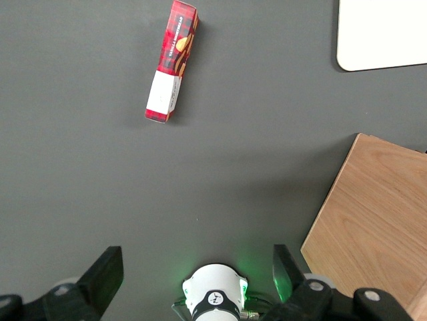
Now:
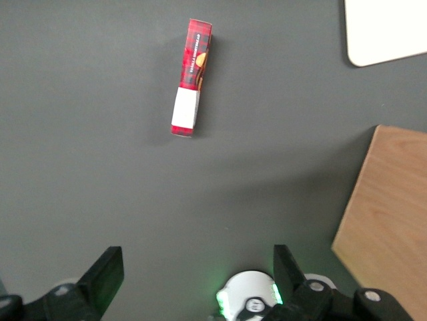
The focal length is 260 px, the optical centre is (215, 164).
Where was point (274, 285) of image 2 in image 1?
[241, 281]
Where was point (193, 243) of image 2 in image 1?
[163, 231]
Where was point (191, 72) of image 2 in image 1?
[170, 56]
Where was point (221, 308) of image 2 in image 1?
[185, 298]
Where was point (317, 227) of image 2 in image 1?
[288, 228]
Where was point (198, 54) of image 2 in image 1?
[179, 38]
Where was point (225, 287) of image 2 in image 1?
[192, 277]
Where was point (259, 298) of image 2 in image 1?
[221, 292]
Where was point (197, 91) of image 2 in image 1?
[177, 77]
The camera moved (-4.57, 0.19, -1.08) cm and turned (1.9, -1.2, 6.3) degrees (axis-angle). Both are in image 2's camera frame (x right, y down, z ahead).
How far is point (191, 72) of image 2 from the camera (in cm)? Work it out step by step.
Same point in image 1: (170, 56)
Lens distortion: small
Corrected for the turn = (170, 56) rotated by (-1.9, 1.2, -6.3) degrees = (165, 72)
Disparity in x = 165 − 191 = -26 px
Pixels from centre = 165 − 215 = -50 px
Depth = (focal length × move right − pixels from centre × move ahead) / disparity = (260 × (-4.57) − (-50) × (-1.08)) / (-26) = (-1188.2 − 54) / (-26) = -1242.2 / (-26) = 47.8 cm
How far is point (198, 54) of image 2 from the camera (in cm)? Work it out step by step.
Same point in image 1: (179, 38)
Lens distortion: small
Corrected for the turn = (179, 38) rotated by (-1.9, 1.2, -6.3) degrees = (172, 53)
Disparity in x = 172 − 198 = -26 px
Pixels from centre = 172 − 215 = -43 px
Depth = (focal length × move right − pixels from centre × move ahead) / disparity = (260 × (-4.57) − (-43) × (-1.08)) / (-26) = (-1188.2 − 46.44) / (-26) = -1234.64 / (-26) = 47.5 cm
